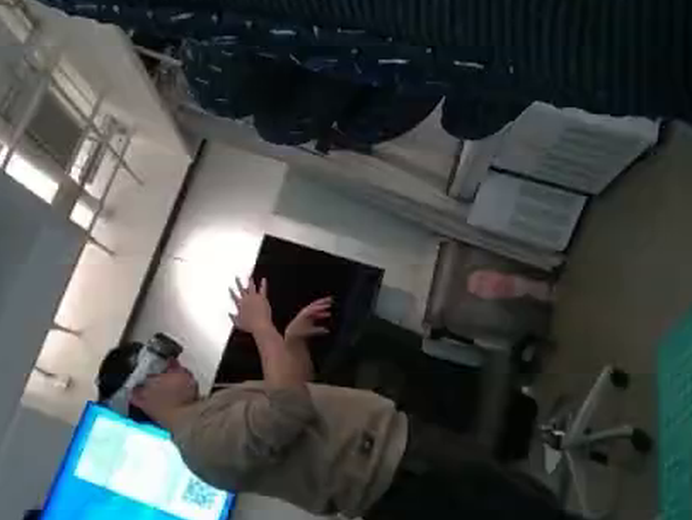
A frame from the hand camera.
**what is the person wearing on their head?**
a headset with a light strap

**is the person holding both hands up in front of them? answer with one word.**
yes

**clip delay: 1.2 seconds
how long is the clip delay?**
1.2 seconds

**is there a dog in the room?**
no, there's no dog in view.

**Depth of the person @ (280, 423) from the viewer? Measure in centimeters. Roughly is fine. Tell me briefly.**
133 cm or so.

